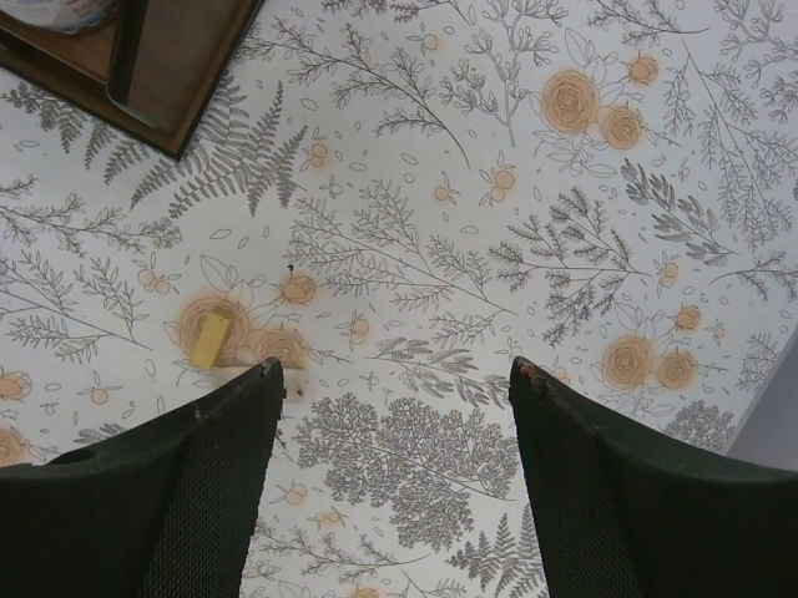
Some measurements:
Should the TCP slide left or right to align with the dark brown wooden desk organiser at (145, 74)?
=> Left
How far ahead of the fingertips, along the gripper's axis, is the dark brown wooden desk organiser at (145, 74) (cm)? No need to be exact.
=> About 11 centimetres
